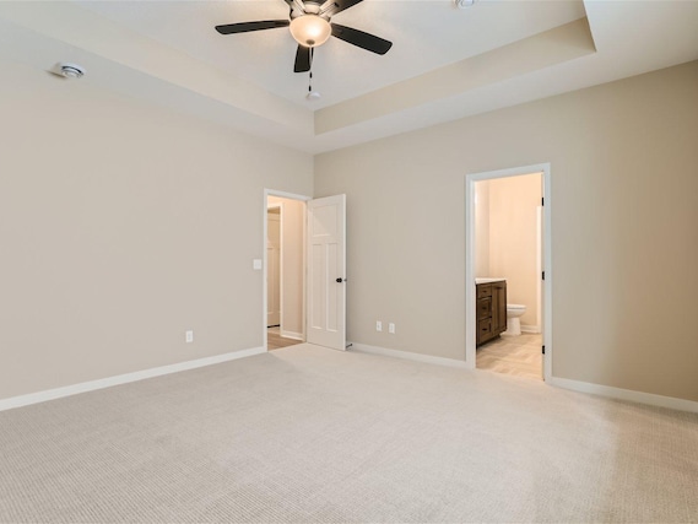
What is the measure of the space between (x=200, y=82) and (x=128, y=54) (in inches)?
24.7

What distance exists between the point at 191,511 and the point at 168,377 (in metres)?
2.33

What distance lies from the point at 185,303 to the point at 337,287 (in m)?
1.89

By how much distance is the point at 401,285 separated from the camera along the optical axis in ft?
15.3

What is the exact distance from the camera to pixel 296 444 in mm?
2381

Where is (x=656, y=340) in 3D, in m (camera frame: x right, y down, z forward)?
(2.45, 0.62, 3.12)

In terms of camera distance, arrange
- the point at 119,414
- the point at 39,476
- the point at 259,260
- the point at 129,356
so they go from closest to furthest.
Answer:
the point at 39,476
the point at 119,414
the point at 129,356
the point at 259,260

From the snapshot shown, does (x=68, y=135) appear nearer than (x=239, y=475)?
No

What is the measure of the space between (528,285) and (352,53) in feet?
15.9

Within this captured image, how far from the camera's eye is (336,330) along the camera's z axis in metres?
5.13

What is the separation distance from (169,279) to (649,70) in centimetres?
467

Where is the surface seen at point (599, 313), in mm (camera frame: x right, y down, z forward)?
(2144, 442, 3359)

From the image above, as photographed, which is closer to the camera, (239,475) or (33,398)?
(239,475)

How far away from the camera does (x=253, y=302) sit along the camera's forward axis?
4.75 metres

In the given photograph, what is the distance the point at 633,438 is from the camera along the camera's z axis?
2.48 m

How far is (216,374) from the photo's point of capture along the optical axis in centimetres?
389

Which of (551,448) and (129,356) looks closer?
(551,448)

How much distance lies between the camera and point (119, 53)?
303cm

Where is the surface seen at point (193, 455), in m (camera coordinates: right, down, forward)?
(-0.90, 1.12, 2.24)

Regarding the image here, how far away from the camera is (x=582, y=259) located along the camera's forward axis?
3.44 meters

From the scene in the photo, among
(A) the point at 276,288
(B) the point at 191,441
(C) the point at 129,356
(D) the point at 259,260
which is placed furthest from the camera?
(A) the point at 276,288

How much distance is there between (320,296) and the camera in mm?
5371

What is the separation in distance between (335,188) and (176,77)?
2.42 m
